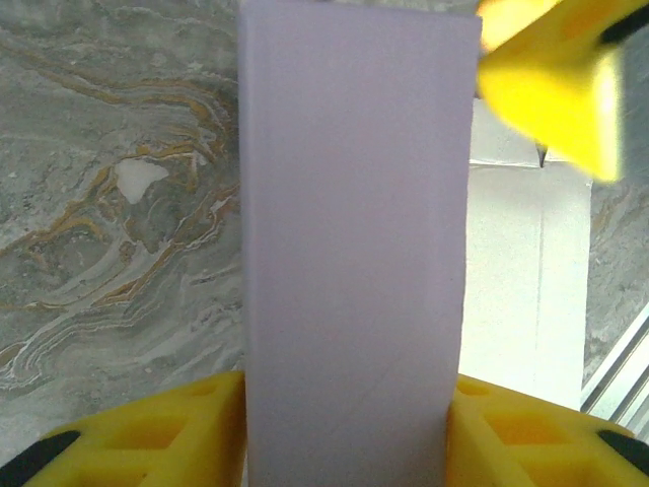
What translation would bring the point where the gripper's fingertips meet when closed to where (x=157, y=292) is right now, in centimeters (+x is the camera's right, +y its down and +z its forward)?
(-8.2, -1.2, 9.2)

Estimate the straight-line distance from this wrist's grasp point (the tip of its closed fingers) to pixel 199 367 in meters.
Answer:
0.123

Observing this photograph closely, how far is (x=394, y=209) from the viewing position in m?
0.063

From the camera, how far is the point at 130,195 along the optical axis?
7.02 inches

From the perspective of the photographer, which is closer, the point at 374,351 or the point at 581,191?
the point at 374,351

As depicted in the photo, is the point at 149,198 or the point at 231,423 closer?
the point at 231,423

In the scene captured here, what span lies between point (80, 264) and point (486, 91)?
0.173m

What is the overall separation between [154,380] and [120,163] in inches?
4.01

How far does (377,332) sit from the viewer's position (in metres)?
0.065

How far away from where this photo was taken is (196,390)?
3.14 inches

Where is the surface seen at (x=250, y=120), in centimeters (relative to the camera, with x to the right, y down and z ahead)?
(-1.2, -1.8, 5.8)

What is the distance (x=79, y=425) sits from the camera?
0.216ft

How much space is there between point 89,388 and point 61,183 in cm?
9.2

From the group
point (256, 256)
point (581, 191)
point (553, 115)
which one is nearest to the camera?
point (256, 256)

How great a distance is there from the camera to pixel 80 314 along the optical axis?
17.6cm

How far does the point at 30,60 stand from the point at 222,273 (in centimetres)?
11.9

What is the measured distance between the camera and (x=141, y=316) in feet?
0.603

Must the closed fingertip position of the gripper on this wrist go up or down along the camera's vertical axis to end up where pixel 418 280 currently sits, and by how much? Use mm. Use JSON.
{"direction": "up", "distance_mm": 29}

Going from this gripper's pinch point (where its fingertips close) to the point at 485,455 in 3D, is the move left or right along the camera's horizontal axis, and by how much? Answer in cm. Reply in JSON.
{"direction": "right", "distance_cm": 2.1}

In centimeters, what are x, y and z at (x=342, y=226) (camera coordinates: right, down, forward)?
(0.2, -0.3, 6.2)

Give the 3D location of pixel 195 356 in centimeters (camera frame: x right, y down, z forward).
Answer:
(-6.5, 5.5, 19.3)

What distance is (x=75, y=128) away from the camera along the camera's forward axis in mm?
170

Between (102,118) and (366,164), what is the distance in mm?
159

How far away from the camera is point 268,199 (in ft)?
0.196

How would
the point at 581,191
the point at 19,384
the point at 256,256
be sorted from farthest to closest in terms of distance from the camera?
1. the point at 581,191
2. the point at 19,384
3. the point at 256,256

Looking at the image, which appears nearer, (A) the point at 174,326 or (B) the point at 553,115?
(B) the point at 553,115

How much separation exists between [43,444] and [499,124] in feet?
0.819
